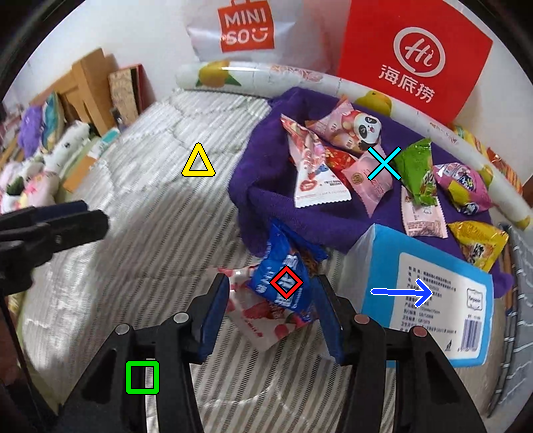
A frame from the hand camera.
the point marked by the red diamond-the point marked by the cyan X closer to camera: point marked by the red diamond
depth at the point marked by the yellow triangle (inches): 8
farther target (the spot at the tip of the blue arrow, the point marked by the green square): spot at the tip of the blue arrow
